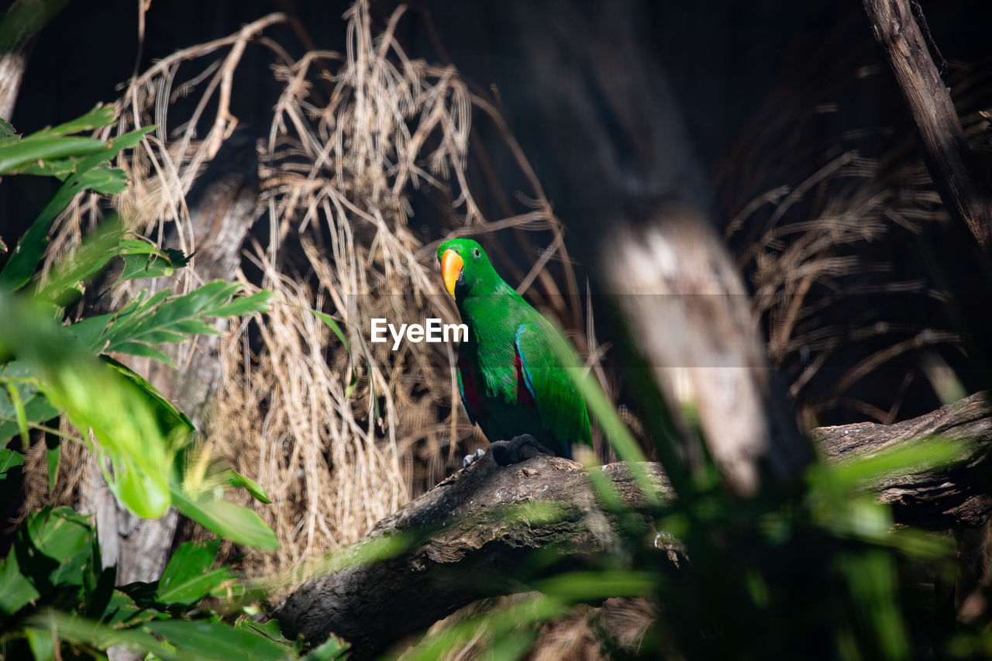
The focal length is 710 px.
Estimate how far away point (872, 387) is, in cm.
134.5
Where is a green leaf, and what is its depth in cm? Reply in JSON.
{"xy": [173, 318], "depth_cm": 56.4}
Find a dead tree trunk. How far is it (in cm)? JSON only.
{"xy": [192, 363], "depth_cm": 107.5}
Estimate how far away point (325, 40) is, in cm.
124.1
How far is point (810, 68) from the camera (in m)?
1.276
